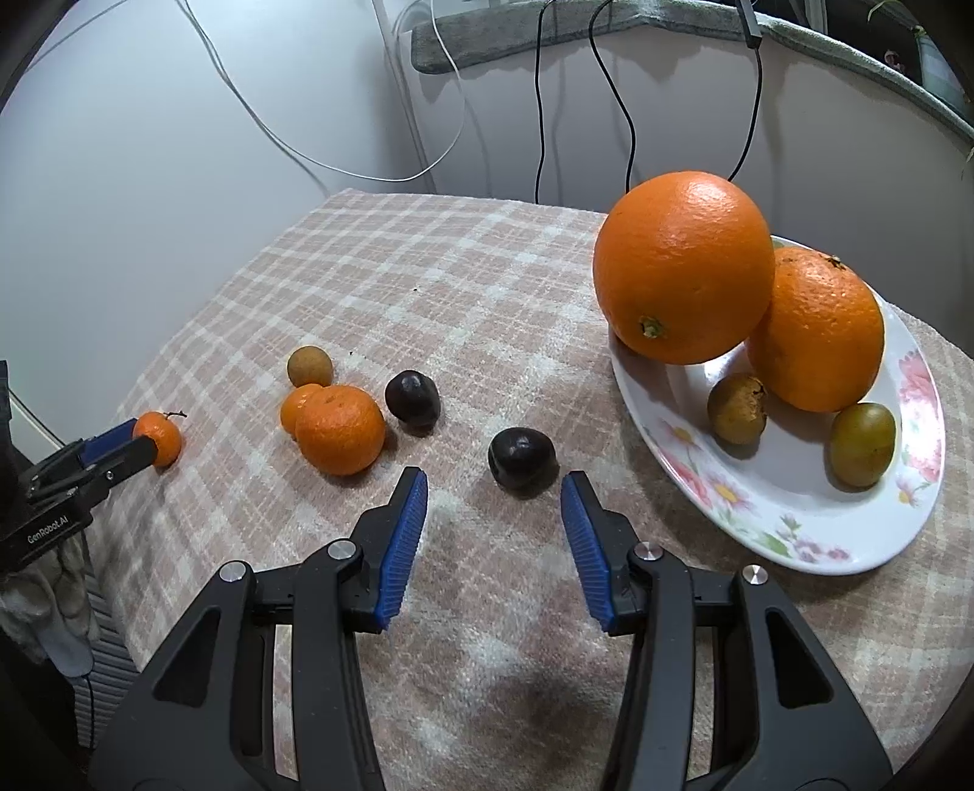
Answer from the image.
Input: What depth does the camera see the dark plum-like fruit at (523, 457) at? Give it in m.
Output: 0.127 metres
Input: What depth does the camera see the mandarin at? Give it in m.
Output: 0.136 metres
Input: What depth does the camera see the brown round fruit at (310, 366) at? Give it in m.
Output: 0.180 metres
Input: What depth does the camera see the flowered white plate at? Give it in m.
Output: 0.075 metres
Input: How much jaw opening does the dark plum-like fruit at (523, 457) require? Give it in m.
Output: 0.024 metres
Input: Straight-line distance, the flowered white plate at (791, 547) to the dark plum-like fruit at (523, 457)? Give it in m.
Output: 0.095 metres
